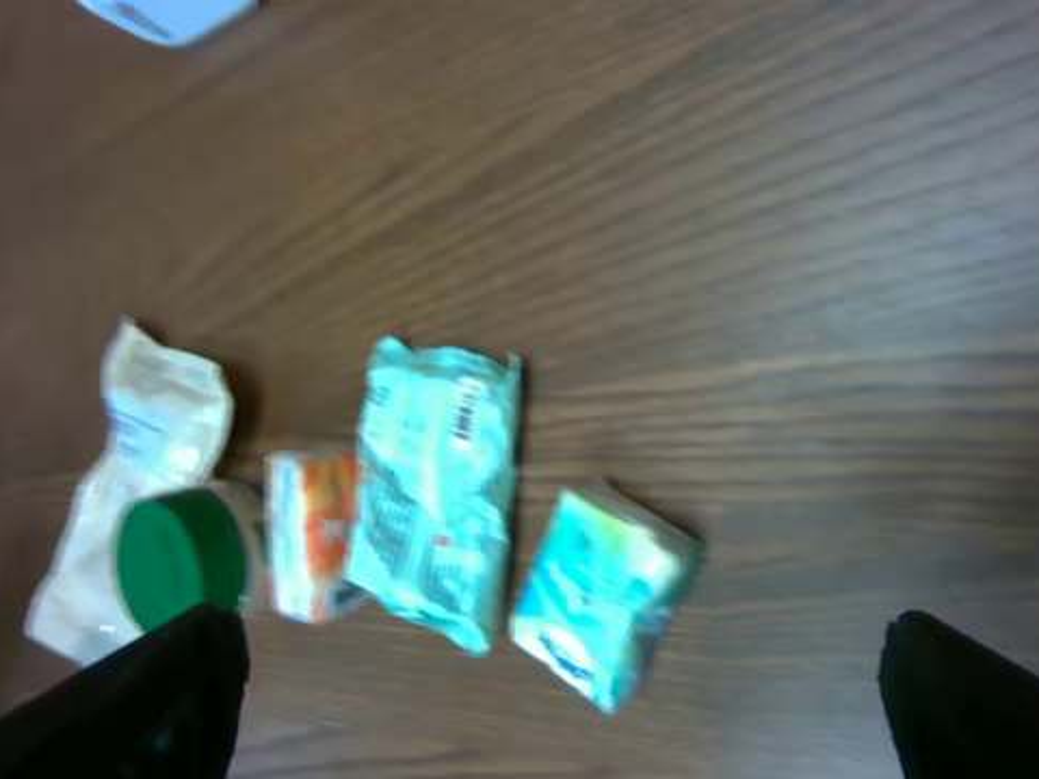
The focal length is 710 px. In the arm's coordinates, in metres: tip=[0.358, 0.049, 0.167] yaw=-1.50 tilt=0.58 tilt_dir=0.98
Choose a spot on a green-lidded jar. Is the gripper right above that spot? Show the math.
Green-lidded jar: pixel (187, 555)
Going straight down, the gripper lands at: (806, 447)
Gap right in the picture ≈ -0.239 m
Gap up in the picture ≈ -0.055 m
Picture right, in the arm's axes = (cos(yaw), sin(yaw)) = (cos(-1.50), sin(-1.50)) = (0.071, -0.997)
Picture up, in the arm's axes = (-sin(yaw), cos(yaw)) = (0.997, 0.071)
Move = gap right × picture right + gap up × picture up = -0.239 × (0.071, -0.997) + (-0.055) × (0.997, 0.071) = (-0.072, 0.234) m
Goal = tip + move = (0.358, 0.049) + (-0.072, 0.234) = (0.286, 0.283) m
Distance to move = √((-0.072)² + 0.234²) = 0.245 m
Lined up (within 0.02 m)? 0.245 ≥ 0.02, so no
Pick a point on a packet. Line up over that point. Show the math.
Packet: pixel (438, 429)
Going straight down, the gripper lands at: (806, 447)
Gap right in the picture ≈ -0.152 m
Gap up in the picture ≈ -0.003 m
Picture right, in the arm's axes = (cos(yaw), sin(yaw)) = (cos(-1.50), sin(-1.50)) = (0.071, -0.997)
Picture up, in the arm's axes = (-sin(yaw), cos(yaw)) = (0.997, 0.071)
Move = gap right × picture right + gap up × picture up = -0.152 × (0.071, -0.997) + (-0.003) × (0.997, 0.071) = (-0.014, 0.151) m
Goal = tip + move = (0.358, 0.049) + (-0.014, 0.151) = (0.344, 0.200) m
Distance to move = √((-0.014)² + 0.151²) = 0.152 m
Lined up already (within 0.02 m)? 0.152 ≥ 0.02, so no
